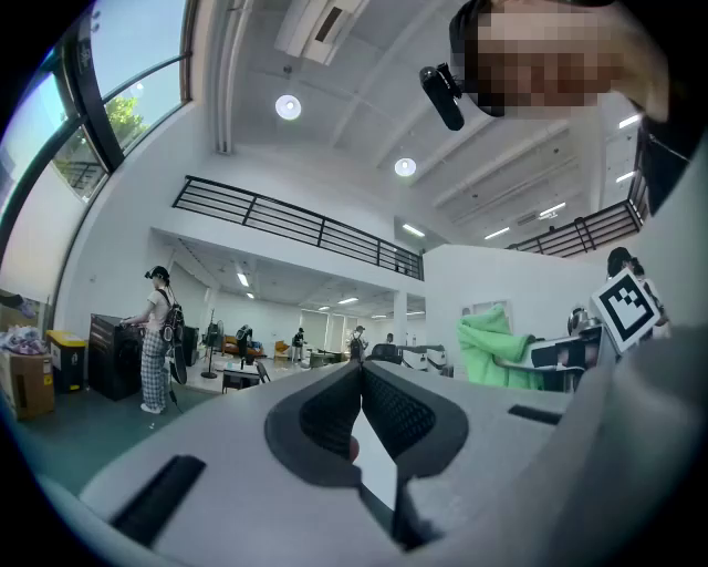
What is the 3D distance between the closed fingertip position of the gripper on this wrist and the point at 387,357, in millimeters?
1994

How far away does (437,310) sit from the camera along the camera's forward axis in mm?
3787

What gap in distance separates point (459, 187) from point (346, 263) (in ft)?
15.674

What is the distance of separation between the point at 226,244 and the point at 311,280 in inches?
86.96

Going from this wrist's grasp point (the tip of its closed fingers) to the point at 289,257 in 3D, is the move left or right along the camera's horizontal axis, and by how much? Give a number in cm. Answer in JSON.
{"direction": "left", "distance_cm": 118.1}

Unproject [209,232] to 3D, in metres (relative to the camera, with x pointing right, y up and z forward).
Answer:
(-2.410, 0.785, 2.160)

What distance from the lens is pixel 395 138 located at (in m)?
3.510

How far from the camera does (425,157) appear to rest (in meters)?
4.059

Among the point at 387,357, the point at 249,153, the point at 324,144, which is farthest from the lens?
the point at 324,144

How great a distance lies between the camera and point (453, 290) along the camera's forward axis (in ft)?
11.649

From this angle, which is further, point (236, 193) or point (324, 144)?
point (324, 144)

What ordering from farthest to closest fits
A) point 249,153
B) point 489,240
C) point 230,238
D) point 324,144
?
point 489,240 > point 324,144 > point 249,153 > point 230,238

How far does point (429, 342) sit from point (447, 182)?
5.101 meters

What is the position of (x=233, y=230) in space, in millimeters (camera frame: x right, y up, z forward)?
(-2052, 821, 2370)

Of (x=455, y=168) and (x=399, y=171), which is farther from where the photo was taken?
(x=455, y=168)

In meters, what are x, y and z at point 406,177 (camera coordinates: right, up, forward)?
(1.641, 3.343, 4.838)

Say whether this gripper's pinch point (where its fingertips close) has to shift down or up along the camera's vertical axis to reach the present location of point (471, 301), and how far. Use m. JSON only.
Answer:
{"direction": "down", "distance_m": 0.408}

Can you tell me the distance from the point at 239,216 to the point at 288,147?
89.95 inches

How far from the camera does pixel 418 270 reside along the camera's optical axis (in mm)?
4648

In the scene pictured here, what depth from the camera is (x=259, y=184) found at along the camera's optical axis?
9.841 feet

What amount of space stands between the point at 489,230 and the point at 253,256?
29.633 feet

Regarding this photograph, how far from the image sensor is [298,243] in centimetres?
290.6

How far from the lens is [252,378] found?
2.070m

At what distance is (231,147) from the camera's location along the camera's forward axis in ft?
8.786

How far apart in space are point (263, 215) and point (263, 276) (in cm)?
187.7

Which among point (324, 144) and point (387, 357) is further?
point (324, 144)

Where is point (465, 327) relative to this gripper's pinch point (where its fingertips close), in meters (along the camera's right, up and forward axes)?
(0.117, -0.001, 0.058)
